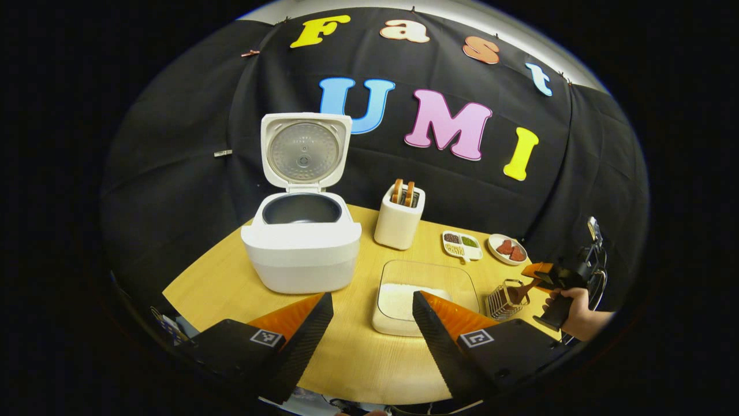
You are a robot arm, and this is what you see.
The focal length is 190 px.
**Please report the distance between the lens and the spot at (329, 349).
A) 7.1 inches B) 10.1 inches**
B

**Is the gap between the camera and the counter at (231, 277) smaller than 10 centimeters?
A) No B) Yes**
A

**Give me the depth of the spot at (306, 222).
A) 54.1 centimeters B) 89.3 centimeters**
A

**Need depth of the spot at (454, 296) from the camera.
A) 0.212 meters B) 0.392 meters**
B

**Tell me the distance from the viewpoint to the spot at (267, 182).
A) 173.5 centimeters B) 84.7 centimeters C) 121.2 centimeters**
B

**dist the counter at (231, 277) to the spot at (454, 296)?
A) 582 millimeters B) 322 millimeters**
A

